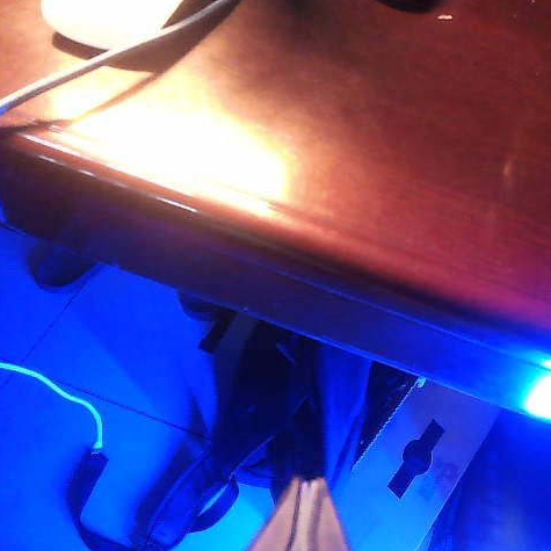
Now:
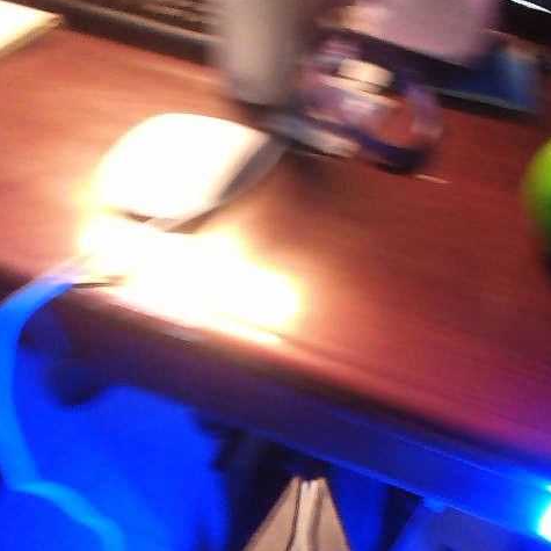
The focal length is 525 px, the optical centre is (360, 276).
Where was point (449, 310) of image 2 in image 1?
[454, 169]
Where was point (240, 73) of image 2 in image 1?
out of view
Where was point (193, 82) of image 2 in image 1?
out of view
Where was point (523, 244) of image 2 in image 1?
[544, 93]
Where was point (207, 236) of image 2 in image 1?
[161, 75]
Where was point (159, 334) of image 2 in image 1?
[104, 191]
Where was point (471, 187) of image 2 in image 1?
[485, 24]
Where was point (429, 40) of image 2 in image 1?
out of view
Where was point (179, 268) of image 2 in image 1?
[125, 112]
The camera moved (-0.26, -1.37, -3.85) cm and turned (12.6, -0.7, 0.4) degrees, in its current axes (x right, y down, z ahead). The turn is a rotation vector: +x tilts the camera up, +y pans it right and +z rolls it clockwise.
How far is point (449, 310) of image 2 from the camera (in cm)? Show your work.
Match in image 1: (454, 169)
Lens distortion: small
With the camera's turn undone = (454, 169) rotated by (-12.6, 0.7, -0.4) degrees = (458, 285)
Parallax in y = 285 − 310 = -25 px
Pixels from centre = 285 − 276 = 9 px
Depth = (focal length × move down − pixels from centre × move ahead) / parallax = (525 × (-1.37) − 9 × (-3.85)) / (-25) = (-719.25 − (-34.65)) / (-25) = -684.6 / (-25) = 27.4 cm
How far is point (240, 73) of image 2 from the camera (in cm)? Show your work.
Match in image 1: out of view, so can't triangulate
Estimated depth ≈ 39.0 cm
